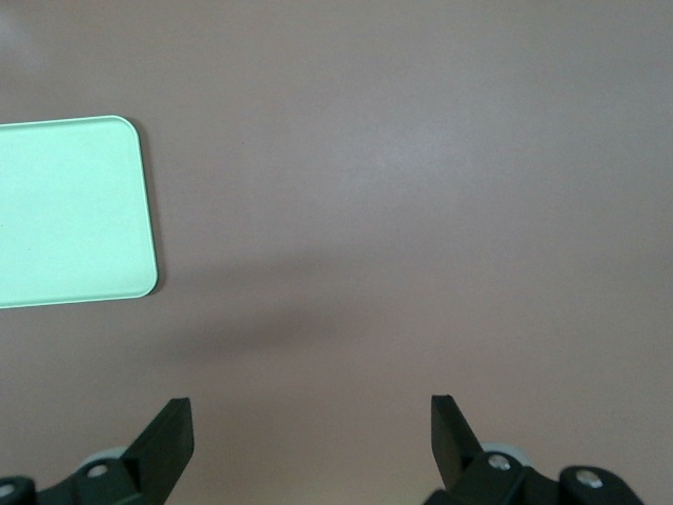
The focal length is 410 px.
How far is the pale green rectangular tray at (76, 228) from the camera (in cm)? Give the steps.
Actual size: about 26.8 cm
Edges: (65, 120), (79, 301)
Size in the image = sqrt((79 - 65)^2 + (301 - 120)^2) = 182 px
Depth = focal length * actual size / size in the image = 410 * 26.8 / 182 = 60.4 cm
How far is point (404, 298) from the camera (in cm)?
61.6
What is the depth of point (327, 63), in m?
0.573
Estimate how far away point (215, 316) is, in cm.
62.1
